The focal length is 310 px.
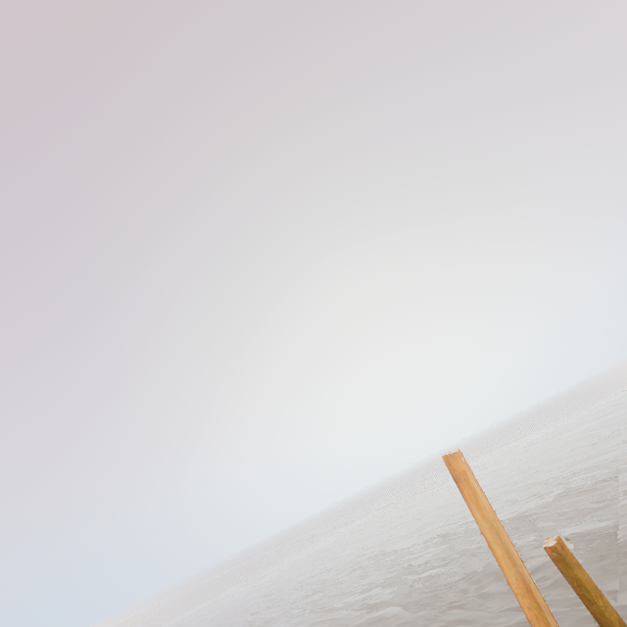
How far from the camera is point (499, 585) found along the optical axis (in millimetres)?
14992

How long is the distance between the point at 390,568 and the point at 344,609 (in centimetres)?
601

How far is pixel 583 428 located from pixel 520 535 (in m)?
41.0

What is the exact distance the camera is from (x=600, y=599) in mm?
7293

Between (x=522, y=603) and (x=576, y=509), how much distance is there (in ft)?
67.5

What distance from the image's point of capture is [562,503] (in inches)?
848

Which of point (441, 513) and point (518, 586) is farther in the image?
point (441, 513)

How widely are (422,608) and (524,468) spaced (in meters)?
32.1

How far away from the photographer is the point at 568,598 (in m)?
11.7

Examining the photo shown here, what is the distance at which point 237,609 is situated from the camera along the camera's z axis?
41625 mm

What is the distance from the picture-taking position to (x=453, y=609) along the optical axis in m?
14.9

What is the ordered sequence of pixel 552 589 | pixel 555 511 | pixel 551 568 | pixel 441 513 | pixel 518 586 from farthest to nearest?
pixel 441 513 → pixel 555 511 → pixel 551 568 → pixel 552 589 → pixel 518 586

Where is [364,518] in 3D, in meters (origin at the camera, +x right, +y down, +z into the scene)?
(12.65, 50.49, 77.12)

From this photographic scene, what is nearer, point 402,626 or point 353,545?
point 402,626

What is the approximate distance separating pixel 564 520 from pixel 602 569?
24.6ft

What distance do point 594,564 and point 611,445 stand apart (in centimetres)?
2464

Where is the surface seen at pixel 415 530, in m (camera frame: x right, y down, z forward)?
(11.70, 24.79, 35.81)

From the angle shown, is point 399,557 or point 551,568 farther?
point 399,557

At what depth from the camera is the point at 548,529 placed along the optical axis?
18.5m

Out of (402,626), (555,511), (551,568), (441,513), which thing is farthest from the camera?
(441,513)

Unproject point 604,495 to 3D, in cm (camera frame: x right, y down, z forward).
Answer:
(1797, 1120, 1933)

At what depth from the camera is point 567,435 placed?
49469 mm

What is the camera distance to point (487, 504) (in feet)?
18.6
